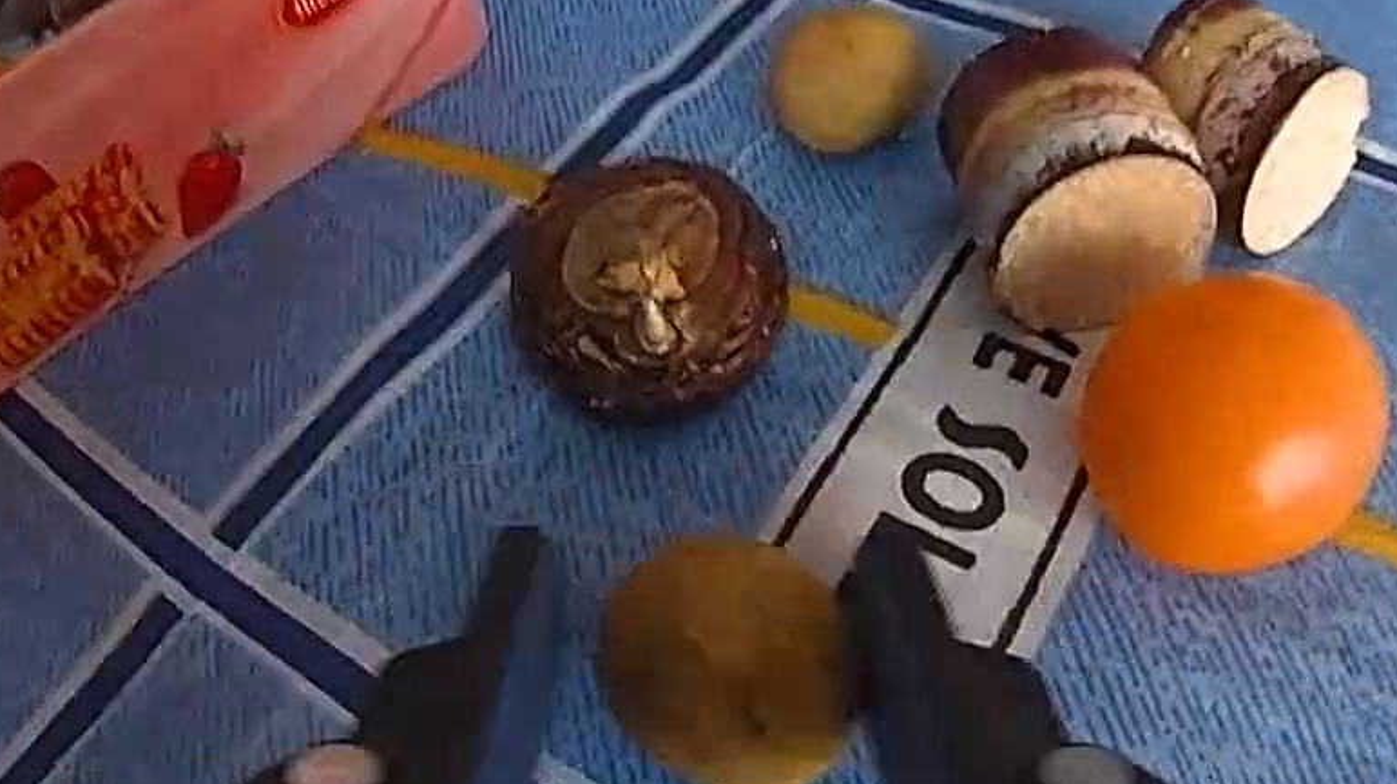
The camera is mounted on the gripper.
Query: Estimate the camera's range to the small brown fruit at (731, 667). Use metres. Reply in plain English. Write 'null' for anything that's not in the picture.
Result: Along the camera's viewing axis, the small brown fruit at (731, 667) is 0.102 m out.
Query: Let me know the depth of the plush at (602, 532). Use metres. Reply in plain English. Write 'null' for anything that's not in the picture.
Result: null
